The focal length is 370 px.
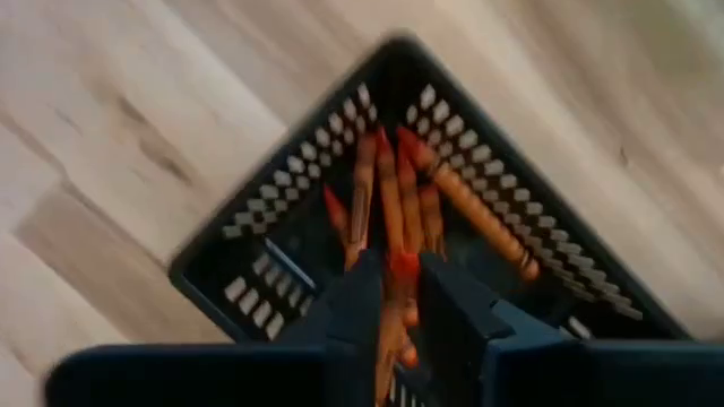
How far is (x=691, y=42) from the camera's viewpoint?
0.536 ft

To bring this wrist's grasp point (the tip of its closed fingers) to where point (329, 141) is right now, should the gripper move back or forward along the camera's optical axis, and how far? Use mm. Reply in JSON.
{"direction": "forward", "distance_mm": 27}

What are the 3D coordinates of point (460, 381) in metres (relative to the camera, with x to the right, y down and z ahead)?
(0.018, 0.034, 0.071)

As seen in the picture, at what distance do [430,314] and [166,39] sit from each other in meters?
0.166

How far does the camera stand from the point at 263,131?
0.171 meters

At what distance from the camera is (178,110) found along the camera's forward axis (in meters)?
0.170

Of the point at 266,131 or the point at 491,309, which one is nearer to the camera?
the point at 491,309

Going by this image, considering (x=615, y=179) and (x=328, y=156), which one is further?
(x=615, y=179)

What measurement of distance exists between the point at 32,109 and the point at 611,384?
0.768ft

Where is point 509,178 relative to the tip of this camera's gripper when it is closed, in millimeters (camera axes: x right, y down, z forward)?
(37, -27, 16)

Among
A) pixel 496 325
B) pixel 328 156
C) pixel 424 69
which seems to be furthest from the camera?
pixel 328 156

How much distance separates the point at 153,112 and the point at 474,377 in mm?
175

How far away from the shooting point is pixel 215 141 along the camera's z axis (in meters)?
0.171

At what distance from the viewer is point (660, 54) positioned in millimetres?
164

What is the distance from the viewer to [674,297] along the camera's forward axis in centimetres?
17.8

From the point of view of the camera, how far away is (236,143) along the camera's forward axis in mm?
171

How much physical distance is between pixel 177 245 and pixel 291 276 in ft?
0.192

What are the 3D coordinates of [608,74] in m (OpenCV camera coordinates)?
(0.109, -0.059, 0.166)

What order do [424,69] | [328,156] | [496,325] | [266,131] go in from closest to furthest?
[496,325] < [424,69] < [328,156] < [266,131]

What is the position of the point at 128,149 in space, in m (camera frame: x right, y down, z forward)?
(-0.114, -0.026, 0.172)

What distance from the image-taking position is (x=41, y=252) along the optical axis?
0.178 metres

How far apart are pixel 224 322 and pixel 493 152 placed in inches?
4.30

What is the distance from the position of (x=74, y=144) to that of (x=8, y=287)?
0.265ft

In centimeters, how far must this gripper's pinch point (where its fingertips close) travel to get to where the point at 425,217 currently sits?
5.4

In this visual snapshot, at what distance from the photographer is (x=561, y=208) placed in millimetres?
118

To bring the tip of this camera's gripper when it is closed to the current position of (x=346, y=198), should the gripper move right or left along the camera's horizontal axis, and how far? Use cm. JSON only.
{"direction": "left", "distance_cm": 2.1}

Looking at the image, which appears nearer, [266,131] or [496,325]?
[496,325]
